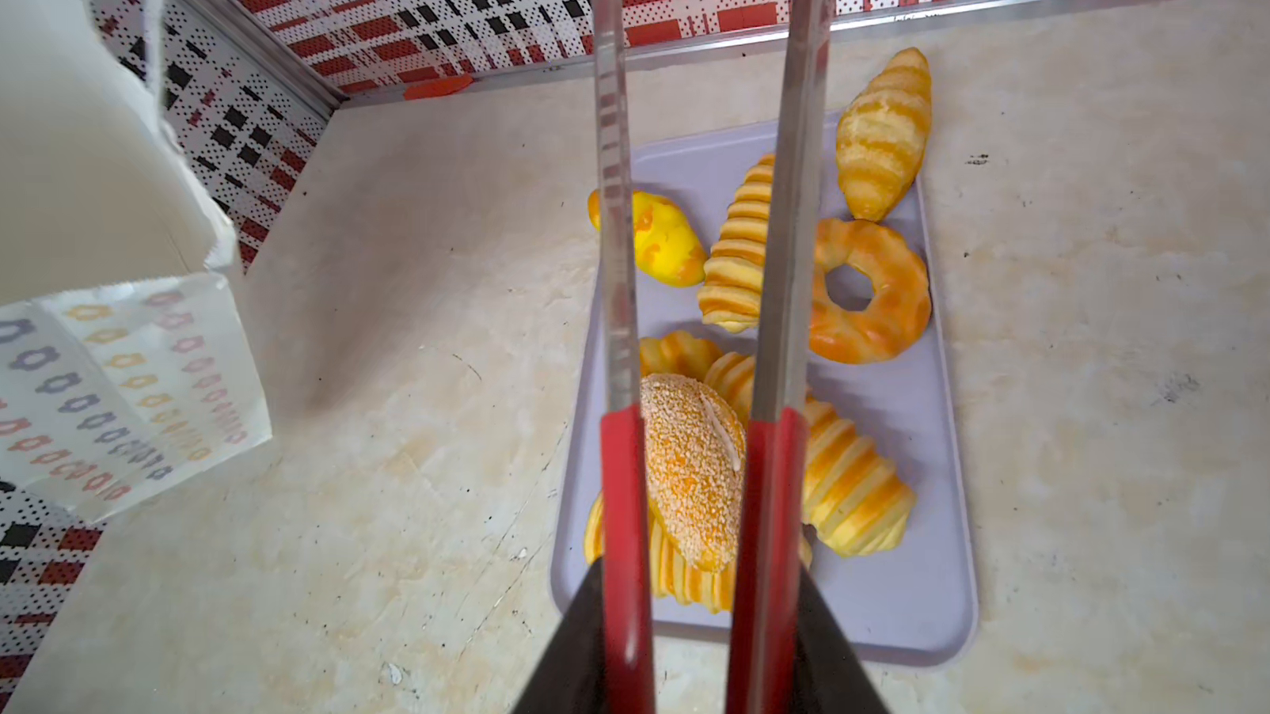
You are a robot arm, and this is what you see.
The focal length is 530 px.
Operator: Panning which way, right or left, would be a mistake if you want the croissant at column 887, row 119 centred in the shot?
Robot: left
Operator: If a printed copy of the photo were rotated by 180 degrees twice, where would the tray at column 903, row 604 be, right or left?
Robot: right
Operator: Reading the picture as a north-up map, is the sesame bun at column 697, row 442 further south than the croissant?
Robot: yes
